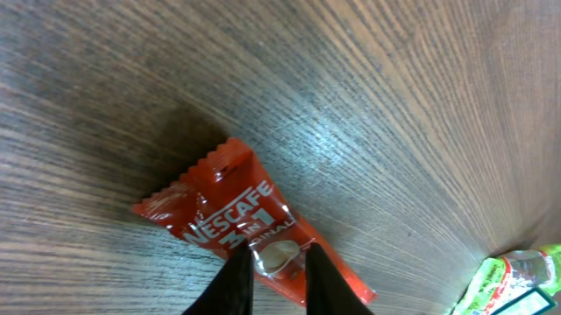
Which of the red stick packet at column 219, row 208 and the green packet at column 522, row 270 is closer to the fingertips? Tell me briefly. Answer: Should be the red stick packet.
